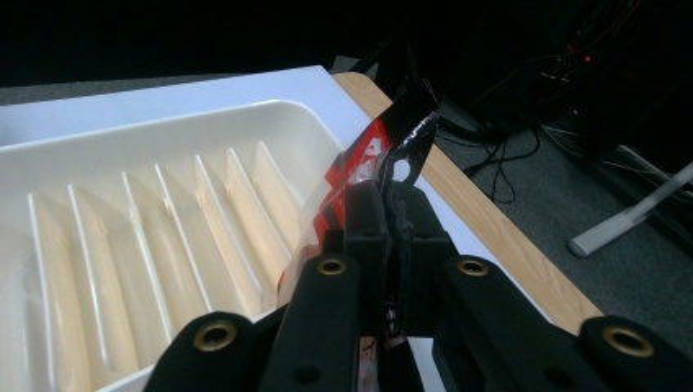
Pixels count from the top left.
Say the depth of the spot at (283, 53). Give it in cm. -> About 139.2 centimeters
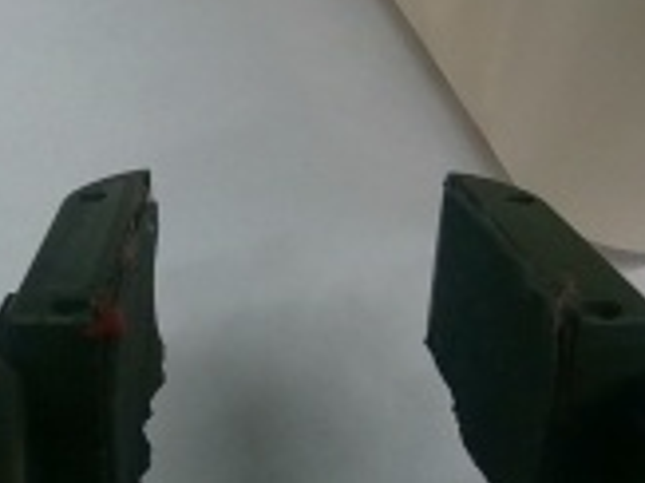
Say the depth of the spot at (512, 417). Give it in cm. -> About 8.6 centimeters
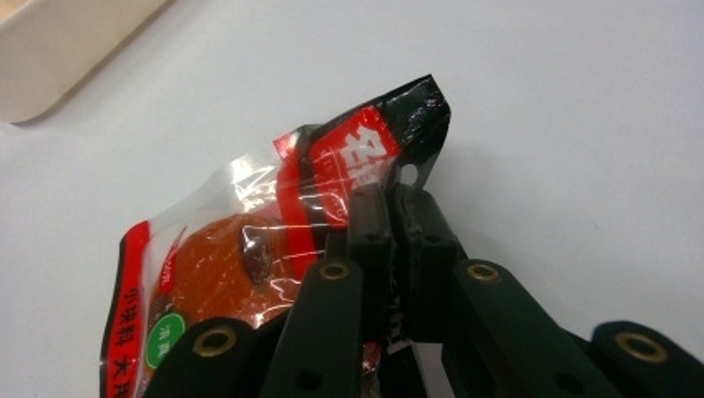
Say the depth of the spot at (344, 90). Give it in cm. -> About 19.8 centimeters
